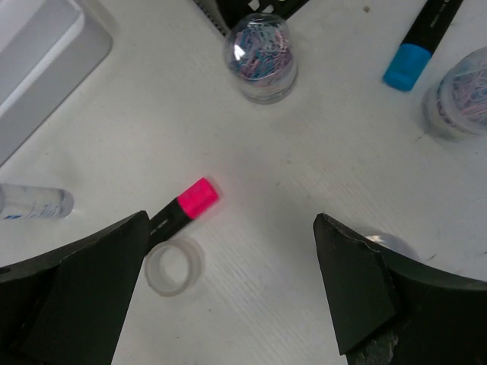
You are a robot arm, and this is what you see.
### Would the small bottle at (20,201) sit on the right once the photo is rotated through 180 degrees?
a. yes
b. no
a. yes

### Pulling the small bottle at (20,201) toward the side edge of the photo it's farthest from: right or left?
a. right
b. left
a. right

